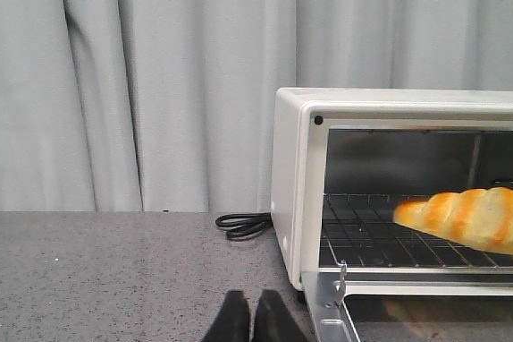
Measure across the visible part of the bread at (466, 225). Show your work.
True span ≈ 5.3 cm
Edge pixels: (464, 245), (470, 189)
Apparent span = √((470 - 464)² + (245 - 189)²) = 56 px
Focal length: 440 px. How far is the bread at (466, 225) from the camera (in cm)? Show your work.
Depth = focal length × true span / apparent span = 440 × 5.3 / 56 = 41.6 cm
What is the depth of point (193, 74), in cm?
65.1
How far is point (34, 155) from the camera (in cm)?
67.2
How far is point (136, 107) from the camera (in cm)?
65.7
